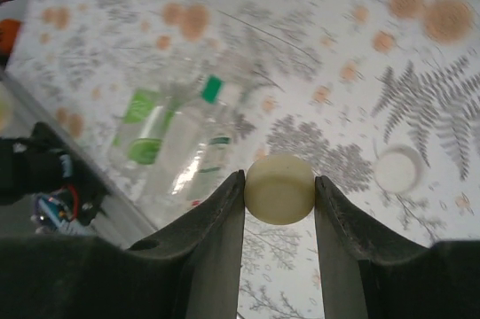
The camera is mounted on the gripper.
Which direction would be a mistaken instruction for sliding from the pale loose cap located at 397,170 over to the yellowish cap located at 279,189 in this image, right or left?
right
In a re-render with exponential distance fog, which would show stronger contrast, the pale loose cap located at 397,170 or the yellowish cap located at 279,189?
the yellowish cap
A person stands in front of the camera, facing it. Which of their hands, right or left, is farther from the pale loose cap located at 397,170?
right
